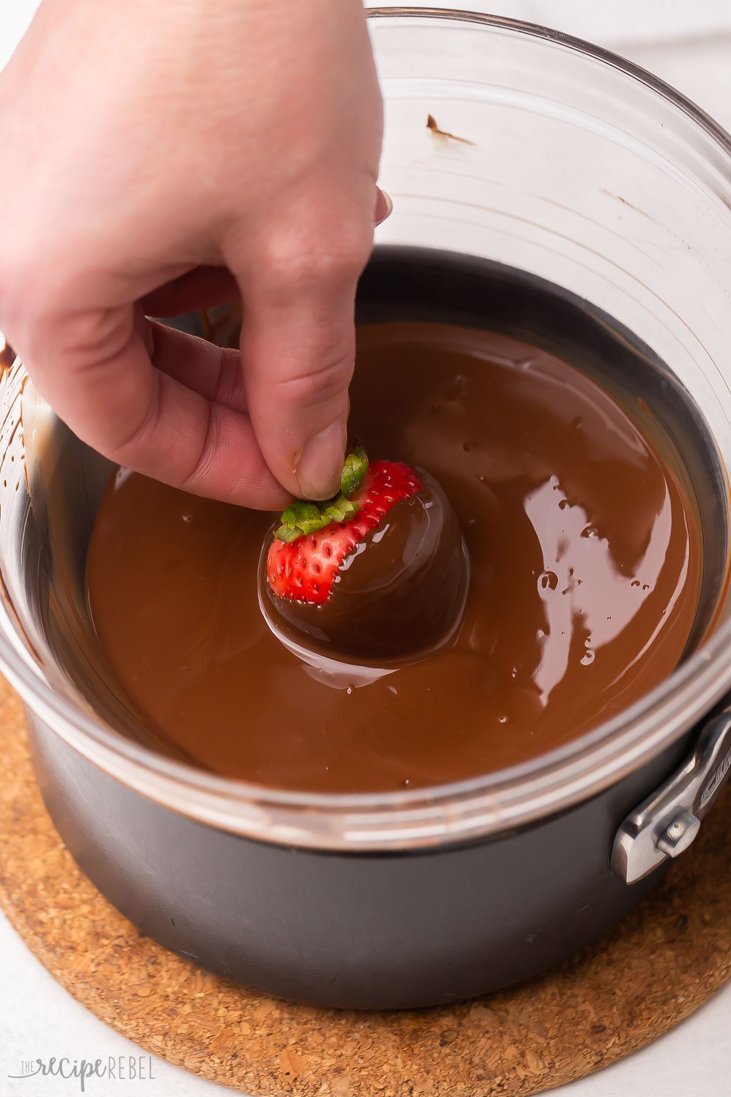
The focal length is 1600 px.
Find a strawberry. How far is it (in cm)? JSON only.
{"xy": [334, 526], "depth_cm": 35.7}
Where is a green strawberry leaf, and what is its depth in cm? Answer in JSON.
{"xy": [329, 508], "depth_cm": 35.4}
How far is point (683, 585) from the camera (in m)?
0.373
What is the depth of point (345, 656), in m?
0.368
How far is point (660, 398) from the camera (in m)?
0.408
